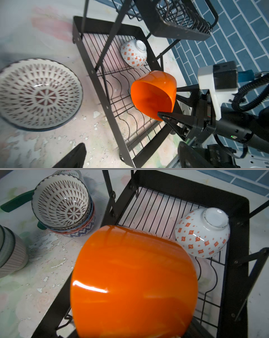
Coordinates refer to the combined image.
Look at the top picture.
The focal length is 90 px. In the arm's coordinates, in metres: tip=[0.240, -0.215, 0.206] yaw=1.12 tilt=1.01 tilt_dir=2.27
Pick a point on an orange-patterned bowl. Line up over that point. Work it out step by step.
Orange-patterned bowl: pixel (133, 54)
Spot straight below the gripper: (88, 140)
Error right in the picture ≈ 0.102 m
Error up in the picture ≈ 0.269 m
Picture right, in the arm's axes = (cos(yaw), sin(yaw)) = (cos(1.12), sin(1.12)) = (0.436, 0.900)
Picture up, in the arm's axes = (-sin(yaw), cos(yaw)) = (-0.900, 0.436)
Move = error right × picture right + error up × picture up = 0.102 × (0.436, 0.900) + 0.269 × (-0.900, 0.436) = (-0.198, 0.209) m
New position = tip + move = (0.240, -0.215) + (-0.198, 0.209) = (0.042, -0.006) m
Length of the move = √((-0.198)² + 0.209²) = 0.288 m
Lined up before moving (within 0.02 m)? 0.288 ≥ 0.02, so no
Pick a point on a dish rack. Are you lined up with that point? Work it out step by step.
Dish rack: pixel (93, 73)
Spot straight below the gripper: (88, 140)
Error right in the picture ≈ -0.025 m, ignoring height (the point only appears right of the landing spot because of the viewpoint)
Error up in the picture ≈ 0.152 m
Picture right, in the arm's axes = (cos(yaw), sin(yaw)) = (cos(1.12), sin(1.12)) = (0.436, 0.900)
Picture up, in the arm's axes = (-sin(yaw), cos(yaw)) = (-0.900, 0.436)
Move = error right × picture right + error up × picture up = -0.025 × (0.436, 0.900) + 0.152 × (-0.900, 0.436) = (-0.148, 0.044) m
New position = tip + move = (0.240, -0.215) + (-0.148, 0.044) = (0.092, -0.171) m
Length of the move = √((-0.148)² + 0.044²) = 0.154 m
Lined up (within 0.02 m)? 0.154 ≥ 0.02, so no
